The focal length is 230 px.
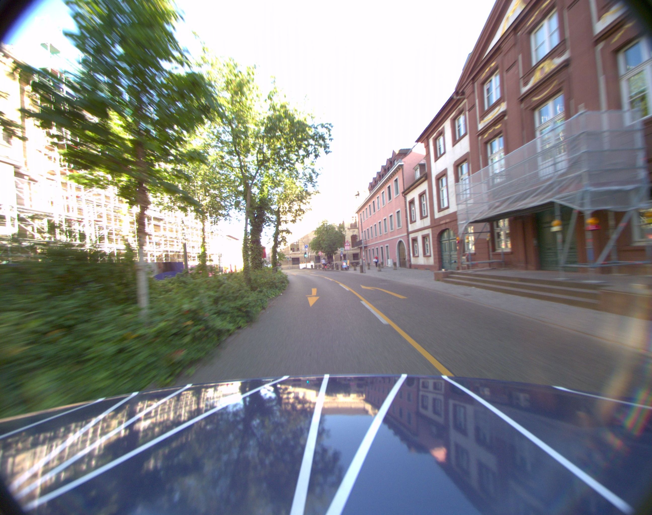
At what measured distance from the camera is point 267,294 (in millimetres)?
9314

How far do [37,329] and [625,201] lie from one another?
13352 millimetres

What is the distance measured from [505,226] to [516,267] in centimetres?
212

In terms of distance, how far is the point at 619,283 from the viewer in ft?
20.8

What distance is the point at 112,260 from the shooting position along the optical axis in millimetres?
5212

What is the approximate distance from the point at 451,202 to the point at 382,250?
59.6ft

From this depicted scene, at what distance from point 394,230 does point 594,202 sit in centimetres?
2164

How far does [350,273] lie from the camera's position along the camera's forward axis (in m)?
24.9

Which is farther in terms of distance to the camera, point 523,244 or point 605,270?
point 523,244

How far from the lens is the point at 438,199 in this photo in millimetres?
17299

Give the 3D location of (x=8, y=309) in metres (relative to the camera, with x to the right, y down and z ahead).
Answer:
(-4.58, 0.71, 3.29)

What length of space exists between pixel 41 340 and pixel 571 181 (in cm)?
1123

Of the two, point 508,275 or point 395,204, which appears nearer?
point 508,275

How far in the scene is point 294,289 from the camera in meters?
13.5

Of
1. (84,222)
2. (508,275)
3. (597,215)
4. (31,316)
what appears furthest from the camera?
(84,222)

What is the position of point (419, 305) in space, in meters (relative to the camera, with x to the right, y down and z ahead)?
(3.09, 1.53, 7.66)

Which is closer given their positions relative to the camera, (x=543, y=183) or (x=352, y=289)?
(x=543, y=183)

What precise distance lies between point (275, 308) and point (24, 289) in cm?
548

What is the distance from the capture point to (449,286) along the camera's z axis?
11363mm

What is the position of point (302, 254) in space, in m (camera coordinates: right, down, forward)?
(-6.32, -1.50, 58.00)

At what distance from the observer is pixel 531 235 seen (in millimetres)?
9501

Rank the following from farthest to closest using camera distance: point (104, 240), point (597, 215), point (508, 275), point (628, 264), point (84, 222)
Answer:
point (84, 222)
point (508, 275)
point (628, 264)
point (597, 215)
point (104, 240)

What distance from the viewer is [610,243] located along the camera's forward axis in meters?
6.99
